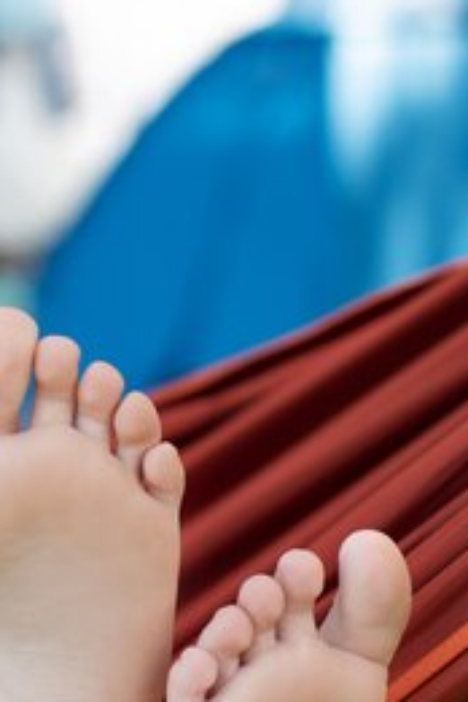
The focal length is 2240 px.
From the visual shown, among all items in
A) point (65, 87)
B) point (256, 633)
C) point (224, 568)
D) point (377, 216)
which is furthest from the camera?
point (65, 87)

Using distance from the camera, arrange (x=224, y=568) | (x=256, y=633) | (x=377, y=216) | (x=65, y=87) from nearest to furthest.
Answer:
(x=256, y=633)
(x=224, y=568)
(x=377, y=216)
(x=65, y=87)

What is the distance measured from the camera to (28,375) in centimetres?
114

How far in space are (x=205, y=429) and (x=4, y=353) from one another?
612mm

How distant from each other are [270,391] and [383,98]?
3108mm

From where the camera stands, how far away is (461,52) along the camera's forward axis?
4.95m

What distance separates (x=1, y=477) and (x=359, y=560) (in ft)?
0.61

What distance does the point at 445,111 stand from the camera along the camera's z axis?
15.8 ft

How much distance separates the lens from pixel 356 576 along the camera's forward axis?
1.12 m

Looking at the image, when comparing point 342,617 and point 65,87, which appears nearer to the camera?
point 342,617

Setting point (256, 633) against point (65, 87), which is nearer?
point (256, 633)

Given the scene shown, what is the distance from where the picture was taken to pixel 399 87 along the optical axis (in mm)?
4775

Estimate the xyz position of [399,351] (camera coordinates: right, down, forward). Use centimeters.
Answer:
(12, 0, 160)

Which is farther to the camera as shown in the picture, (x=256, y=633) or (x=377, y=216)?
(x=377, y=216)

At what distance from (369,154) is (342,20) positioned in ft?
1.03

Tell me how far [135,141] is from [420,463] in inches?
134

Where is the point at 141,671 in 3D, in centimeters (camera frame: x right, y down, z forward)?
(-5, 17, 115)

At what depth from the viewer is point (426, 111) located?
15.7 feet

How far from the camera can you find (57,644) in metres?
1.13

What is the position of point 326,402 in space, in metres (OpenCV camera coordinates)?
(0.07, 0.04, 1.62)

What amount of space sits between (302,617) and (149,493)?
0.10 meters

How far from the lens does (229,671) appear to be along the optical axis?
1.11 metres

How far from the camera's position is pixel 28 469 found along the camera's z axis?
3.67 feet
